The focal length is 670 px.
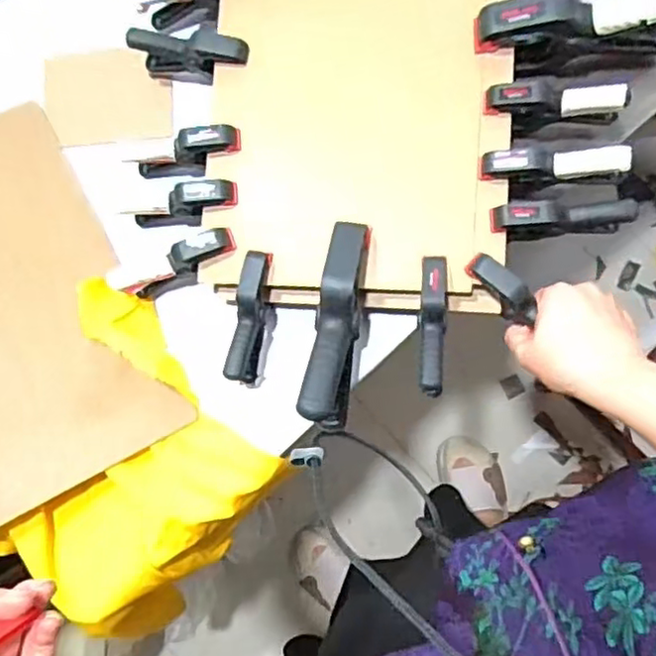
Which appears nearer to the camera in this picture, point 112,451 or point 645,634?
point 645,634

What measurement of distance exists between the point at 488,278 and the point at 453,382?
83.7cm

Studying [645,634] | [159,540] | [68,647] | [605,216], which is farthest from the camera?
[68,647]

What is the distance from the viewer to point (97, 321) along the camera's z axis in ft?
1.98

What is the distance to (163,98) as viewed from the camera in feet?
2.19

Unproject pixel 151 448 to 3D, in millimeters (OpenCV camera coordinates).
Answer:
(-164, 112, 619)

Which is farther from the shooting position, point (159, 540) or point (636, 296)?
point (636, 296)

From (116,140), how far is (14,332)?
0.22m

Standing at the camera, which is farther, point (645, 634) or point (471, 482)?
point (471, 482)

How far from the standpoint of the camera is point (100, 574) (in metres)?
0.62

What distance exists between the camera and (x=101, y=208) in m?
0.66

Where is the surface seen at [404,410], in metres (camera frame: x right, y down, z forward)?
(0.153, 0.165, 1.324)

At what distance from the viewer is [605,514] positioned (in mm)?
368

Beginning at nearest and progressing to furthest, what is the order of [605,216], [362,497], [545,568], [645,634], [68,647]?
[645,634] → [545,568] → [605,216] → [68,647] → [362,497]

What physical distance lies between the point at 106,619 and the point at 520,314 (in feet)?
1.57

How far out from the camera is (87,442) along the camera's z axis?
2.020 ft

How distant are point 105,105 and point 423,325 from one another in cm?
39.8

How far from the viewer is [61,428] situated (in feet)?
2.01

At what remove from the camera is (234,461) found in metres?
0.61

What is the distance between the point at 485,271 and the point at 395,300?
0.269 ft

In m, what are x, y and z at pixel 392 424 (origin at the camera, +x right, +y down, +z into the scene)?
(0.129, 0.191, 1.319)

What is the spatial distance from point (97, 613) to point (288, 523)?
0.74m

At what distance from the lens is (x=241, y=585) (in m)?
1.37
